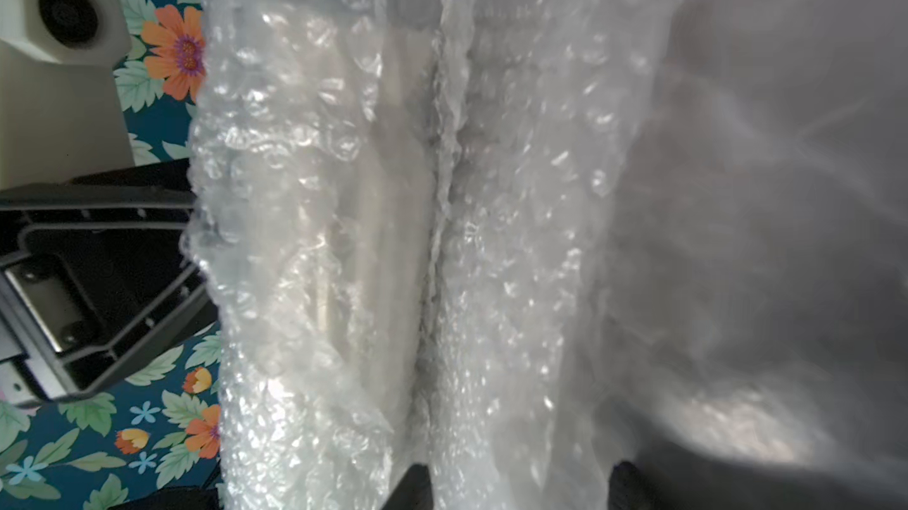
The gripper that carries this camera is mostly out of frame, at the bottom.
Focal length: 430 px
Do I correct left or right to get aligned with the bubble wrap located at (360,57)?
Left.
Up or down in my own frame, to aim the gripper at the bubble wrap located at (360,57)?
Up.
